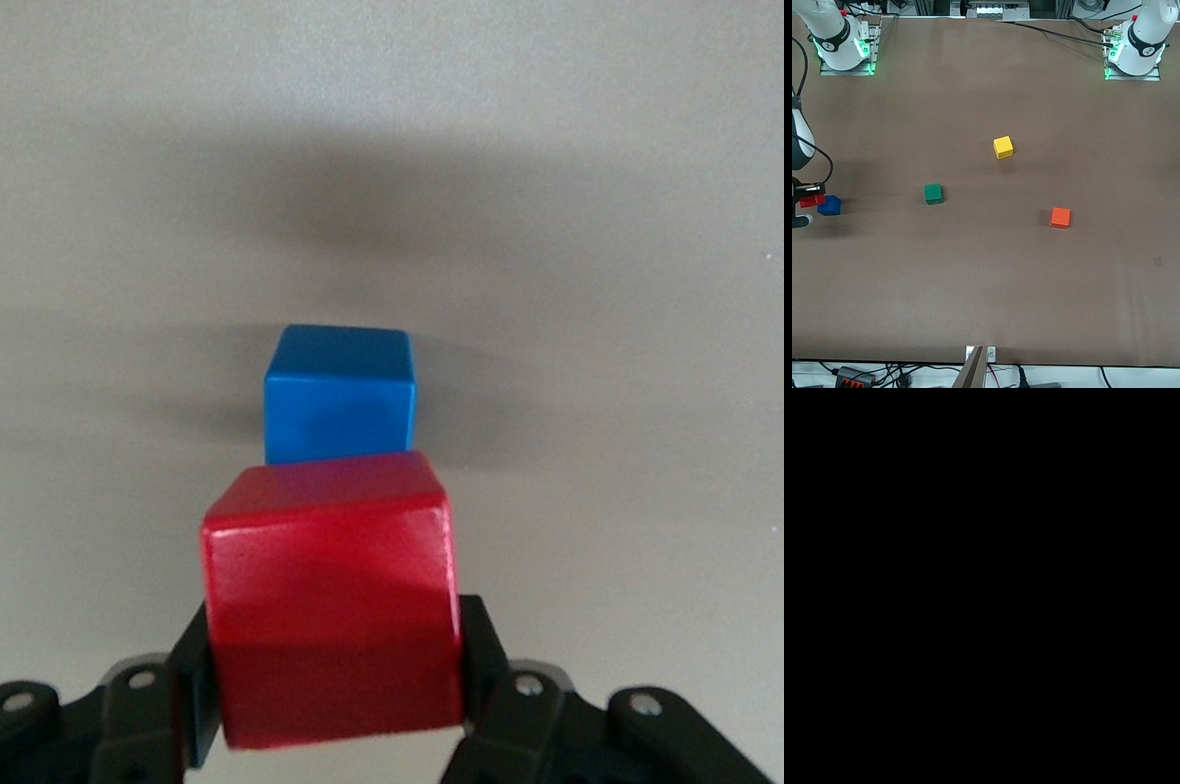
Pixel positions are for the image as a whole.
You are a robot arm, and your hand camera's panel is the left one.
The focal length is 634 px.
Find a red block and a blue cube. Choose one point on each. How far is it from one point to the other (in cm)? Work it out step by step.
Red block: pixel (332, 596), depth ≈ 12.8 cm
Blue cube: pixel (340, 393), depth ≈ 20.7 cm
Difference in the image plane ≈ 4.2 cm
Depth difference = 20.7 - 12.8 = 7.9 cm
Straight-line distance = sqrt(difference in the image plane^2 + depth difference^2) = sqrt(4.2^2 + 7.9^2) = 8.9 cm
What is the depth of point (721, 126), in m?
0.218
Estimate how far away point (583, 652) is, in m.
0.323
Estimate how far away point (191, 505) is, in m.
0.280
